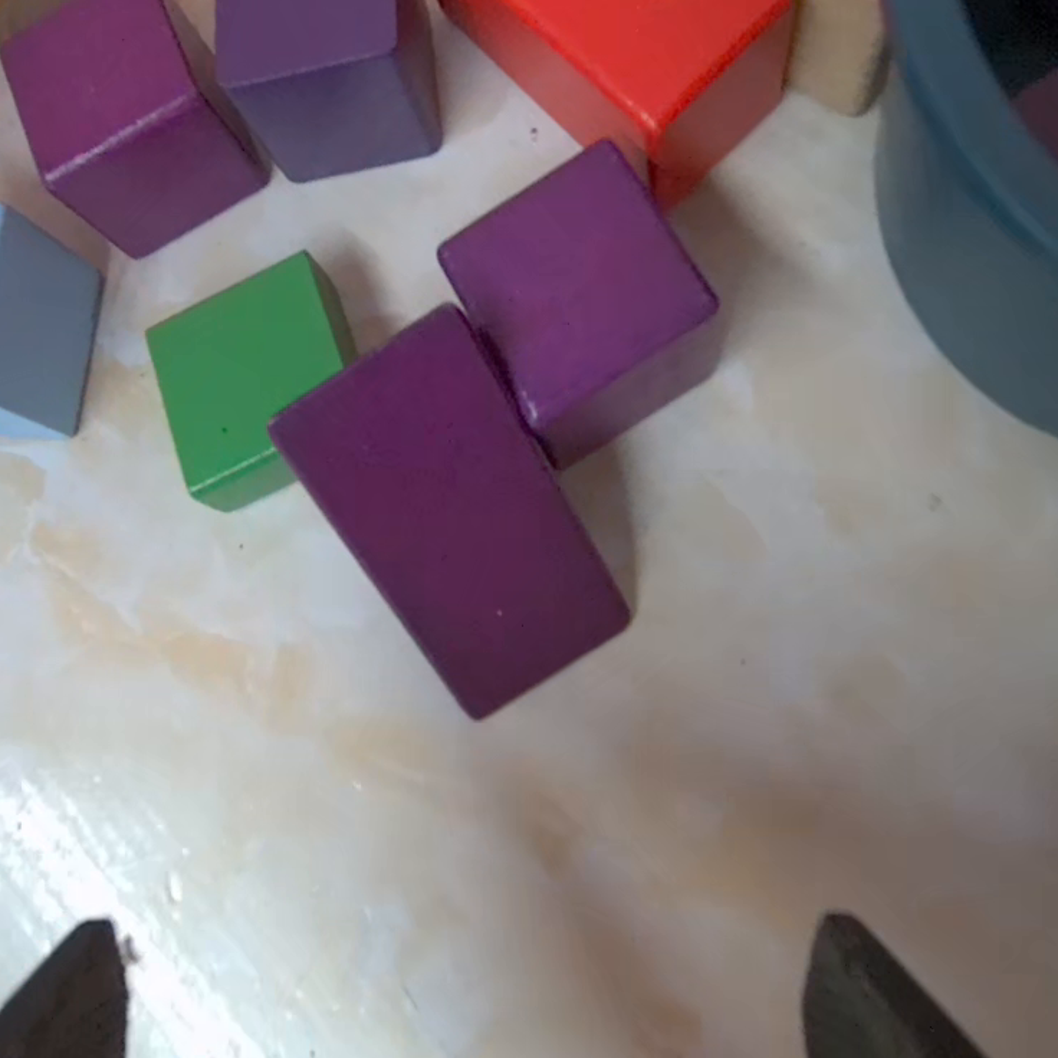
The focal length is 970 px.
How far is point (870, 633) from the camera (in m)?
0.140
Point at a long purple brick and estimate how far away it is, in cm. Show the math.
Position in the image: (413, 453)
Edge pixels: (357, 362), (561, 669)
Size in pixels = √((561 − 357)² + (669 − 362)²) = 369 px
Physical size ≈ 5.2 cm
Distance from the camera = focal length × physical size ÷ size in pixels = 970 × 5.2 ÷ 369 = 13.7 cm
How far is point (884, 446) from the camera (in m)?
0.146
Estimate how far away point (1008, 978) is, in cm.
12.7
